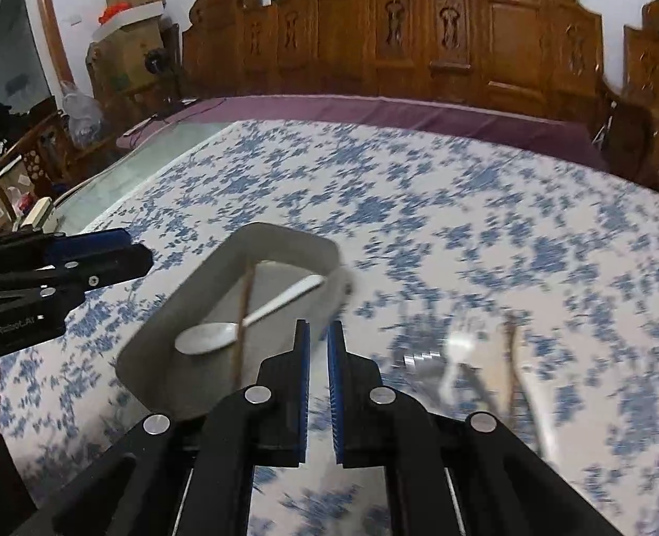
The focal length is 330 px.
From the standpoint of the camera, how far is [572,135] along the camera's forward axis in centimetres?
76.1

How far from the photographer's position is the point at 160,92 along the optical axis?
149.7 cm

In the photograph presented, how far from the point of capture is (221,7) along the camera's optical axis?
1.229 metres

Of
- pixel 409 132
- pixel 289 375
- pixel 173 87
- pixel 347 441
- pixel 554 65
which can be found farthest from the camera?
pixel 173 87

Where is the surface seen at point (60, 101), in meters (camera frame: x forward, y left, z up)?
(1.154, 1.490, 0.906)

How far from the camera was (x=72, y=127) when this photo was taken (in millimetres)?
1246

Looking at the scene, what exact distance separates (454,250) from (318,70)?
3.978ft

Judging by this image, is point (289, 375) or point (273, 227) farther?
point (273, 227)

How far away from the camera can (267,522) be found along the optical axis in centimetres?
17.3

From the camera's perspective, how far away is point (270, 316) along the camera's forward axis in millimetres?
303

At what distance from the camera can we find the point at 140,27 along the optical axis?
1253 millimetres

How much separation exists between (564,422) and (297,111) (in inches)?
46.68

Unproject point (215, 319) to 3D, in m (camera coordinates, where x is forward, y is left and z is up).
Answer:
(0.307, 0.113, -0.052)

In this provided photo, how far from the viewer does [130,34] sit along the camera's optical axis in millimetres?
1226

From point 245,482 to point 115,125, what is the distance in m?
1.954

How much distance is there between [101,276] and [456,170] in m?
0.478

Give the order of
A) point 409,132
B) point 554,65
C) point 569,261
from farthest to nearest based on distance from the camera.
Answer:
1. point 554,65
2. point 409,132
3. point 569,261

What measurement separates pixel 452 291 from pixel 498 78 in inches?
40.31

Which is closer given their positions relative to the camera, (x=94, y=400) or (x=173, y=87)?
(x=94, y=400)

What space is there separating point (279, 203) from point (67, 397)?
37.2 cm

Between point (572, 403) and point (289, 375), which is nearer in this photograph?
point (289, 375)

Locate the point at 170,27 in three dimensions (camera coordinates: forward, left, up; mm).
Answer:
(1454, 1001, 1519)

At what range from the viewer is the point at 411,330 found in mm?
278
